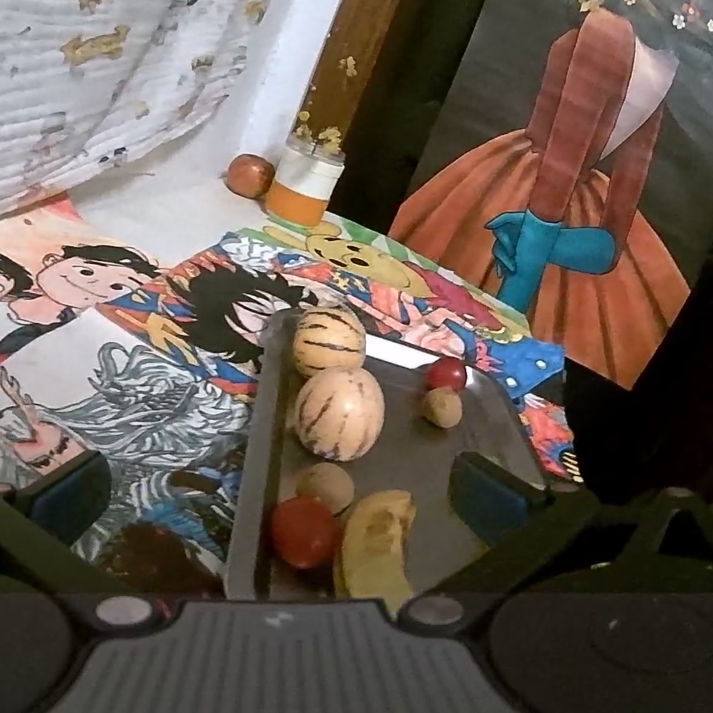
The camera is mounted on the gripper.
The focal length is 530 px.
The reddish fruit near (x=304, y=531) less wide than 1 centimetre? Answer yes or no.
no
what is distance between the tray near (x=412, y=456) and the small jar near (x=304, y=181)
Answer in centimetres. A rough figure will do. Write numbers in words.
forty-three centimetres
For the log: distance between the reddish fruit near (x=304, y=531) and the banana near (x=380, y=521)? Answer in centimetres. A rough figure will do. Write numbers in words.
three centimetres
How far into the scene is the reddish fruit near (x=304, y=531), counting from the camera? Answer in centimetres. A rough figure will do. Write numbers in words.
twenty-one centimetres
